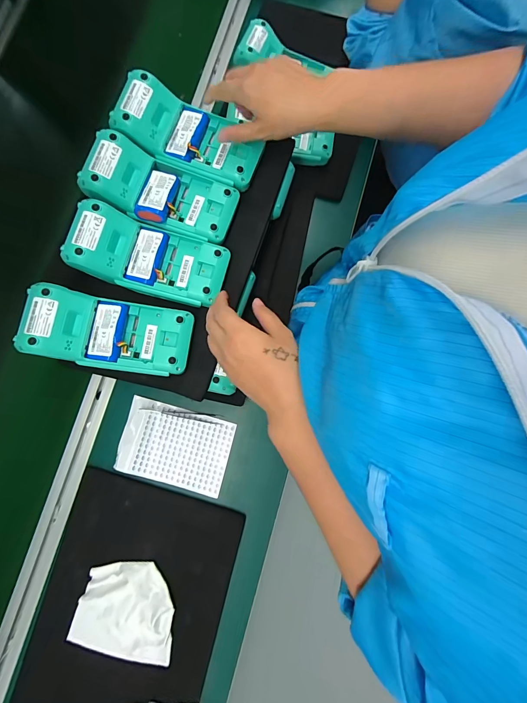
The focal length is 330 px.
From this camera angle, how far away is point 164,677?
465mm

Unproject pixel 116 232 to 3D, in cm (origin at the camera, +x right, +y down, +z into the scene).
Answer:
(-16.6, -13.6, 35.6)

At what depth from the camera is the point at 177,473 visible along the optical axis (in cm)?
50.8

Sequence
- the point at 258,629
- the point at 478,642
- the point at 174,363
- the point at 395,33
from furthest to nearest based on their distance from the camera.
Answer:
the point at 258,629 > the point at 395,33 > the point at 174,363 > the point at 478,642

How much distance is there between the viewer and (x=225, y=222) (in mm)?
382

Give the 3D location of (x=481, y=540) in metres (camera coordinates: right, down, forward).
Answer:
(0.091, 0.079, 0.151)

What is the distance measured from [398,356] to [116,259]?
1.036 ft

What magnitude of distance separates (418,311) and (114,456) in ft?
1.615

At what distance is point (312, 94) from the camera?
31.0cm

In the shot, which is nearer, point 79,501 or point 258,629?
point 79,501

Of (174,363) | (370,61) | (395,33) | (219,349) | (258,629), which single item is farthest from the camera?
(258,629)

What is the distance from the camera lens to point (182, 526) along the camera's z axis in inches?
19.46

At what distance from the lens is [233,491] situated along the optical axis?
51.0 cm

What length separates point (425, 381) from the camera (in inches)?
6.54

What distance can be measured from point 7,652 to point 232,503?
0.380m

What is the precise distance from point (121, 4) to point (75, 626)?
1479 millimetres

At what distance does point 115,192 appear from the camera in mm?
356

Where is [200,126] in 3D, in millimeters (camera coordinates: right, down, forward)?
(-78, -278, 384)

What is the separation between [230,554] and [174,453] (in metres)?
0.161

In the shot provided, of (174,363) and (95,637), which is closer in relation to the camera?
(174,363)

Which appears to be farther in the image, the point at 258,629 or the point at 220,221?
the point at 258,629

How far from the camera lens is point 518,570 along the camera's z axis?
141 millimetres

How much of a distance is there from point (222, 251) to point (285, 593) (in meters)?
2.333
